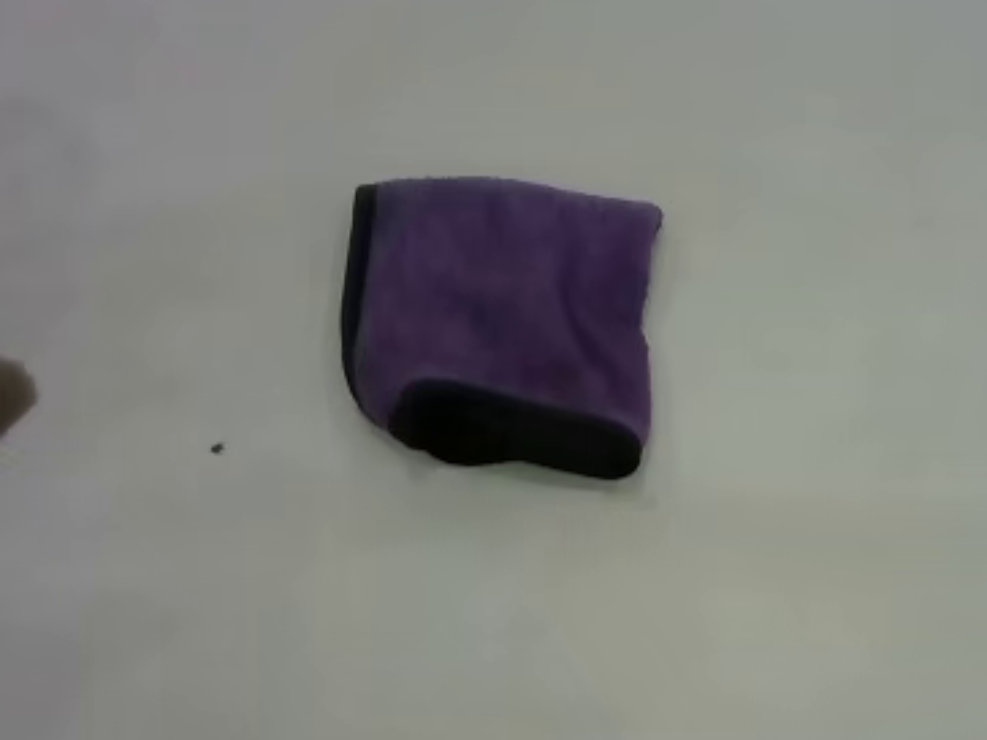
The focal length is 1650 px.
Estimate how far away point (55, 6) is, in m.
0.675
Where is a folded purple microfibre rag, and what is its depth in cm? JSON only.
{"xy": [508, 321], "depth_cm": 58.7}
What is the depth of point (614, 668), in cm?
52.4
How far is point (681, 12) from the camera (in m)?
0.674
